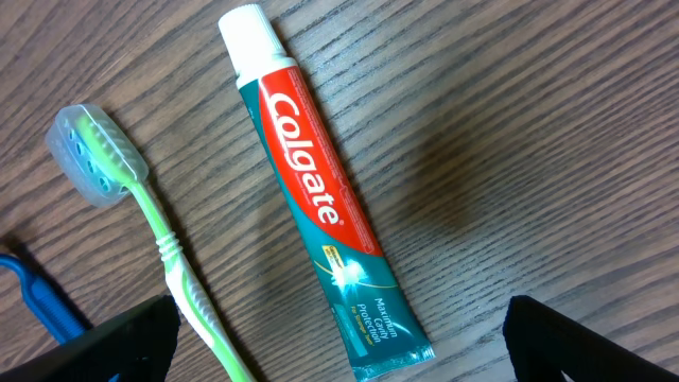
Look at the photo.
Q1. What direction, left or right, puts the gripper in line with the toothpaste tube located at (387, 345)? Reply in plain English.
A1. To reach the toothpaste tube located at (387, 345), the hand has to go right.

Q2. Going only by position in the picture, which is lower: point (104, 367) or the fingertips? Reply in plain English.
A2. In the picture, point (104, 367) appears lower than the fingertips.

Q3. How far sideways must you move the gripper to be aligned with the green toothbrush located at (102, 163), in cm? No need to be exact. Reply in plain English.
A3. The side-to-side move that centers the gripper on the green toothbrush located at (102, 163) is 9 cm to the left.

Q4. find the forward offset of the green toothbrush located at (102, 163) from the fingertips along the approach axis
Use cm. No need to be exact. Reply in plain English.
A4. Counting only the direction the gripper points, the green toothbrush located at (102, 163) is ahead of the jaw tips by 5 cm.

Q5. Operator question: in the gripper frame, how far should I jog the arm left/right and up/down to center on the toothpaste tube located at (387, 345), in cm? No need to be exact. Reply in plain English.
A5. In the gripper's frame, pointing the fingers straight at the toothpaste tube located at (387, 345) calls for a shift of 2 cm to the right and 4 cm down.

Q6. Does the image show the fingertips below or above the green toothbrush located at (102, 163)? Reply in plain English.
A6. The fingertips appear below the green toothbrush located at (102, 163) in the image.

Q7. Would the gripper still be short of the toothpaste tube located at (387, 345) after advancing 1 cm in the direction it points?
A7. Yes.

